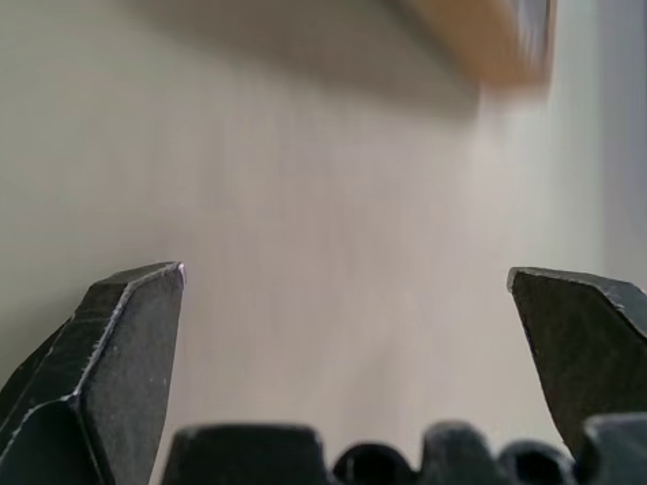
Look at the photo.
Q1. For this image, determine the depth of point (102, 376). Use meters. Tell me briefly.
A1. Point (102, 376) appears at a camera distance of 0.063 meters.

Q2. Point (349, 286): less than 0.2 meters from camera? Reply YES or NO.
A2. YES

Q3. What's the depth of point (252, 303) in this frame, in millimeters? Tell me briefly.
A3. Point (252, 303) has a depth from the camera of 120 millimeters.

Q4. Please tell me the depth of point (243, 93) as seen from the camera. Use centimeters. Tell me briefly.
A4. Point (243, 93) appears at a camera distance of 12.4 centimeters.

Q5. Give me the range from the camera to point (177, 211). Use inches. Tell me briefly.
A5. Point (177, 211) sits 4.3 inches from the camera.

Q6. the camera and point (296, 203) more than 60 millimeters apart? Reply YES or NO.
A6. YES

